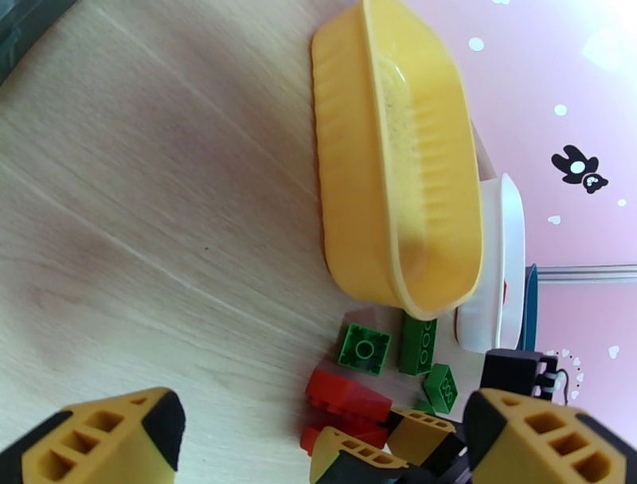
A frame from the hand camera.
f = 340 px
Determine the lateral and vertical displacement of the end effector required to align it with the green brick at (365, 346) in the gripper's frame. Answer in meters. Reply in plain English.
Aligning the claw with the green brick at (365, 346) in gripper coordinates takes 0.030 m right and 0.084 m down.
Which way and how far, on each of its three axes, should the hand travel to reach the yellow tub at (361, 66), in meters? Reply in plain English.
Measured from the fingertips in the gripper frame, the yellow tub at (361, 66) lies 0.023 m right, 0.100 m up and 0.149 m forward.
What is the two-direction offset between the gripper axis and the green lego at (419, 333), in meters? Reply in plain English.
Aligning the claw with the green lego at (419, 333) in the end effector's frame takes 0.086 m right and 0.112 m down.
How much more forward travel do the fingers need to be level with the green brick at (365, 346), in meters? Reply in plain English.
For the fingertips to be even with the green brick at (365, 346), the arm must advance 0.116 m.
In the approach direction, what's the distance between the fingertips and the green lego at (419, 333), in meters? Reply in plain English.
In the pointing direction, the distance still to close between the jaws and the green lego at (419, 333) is 0.158 m.
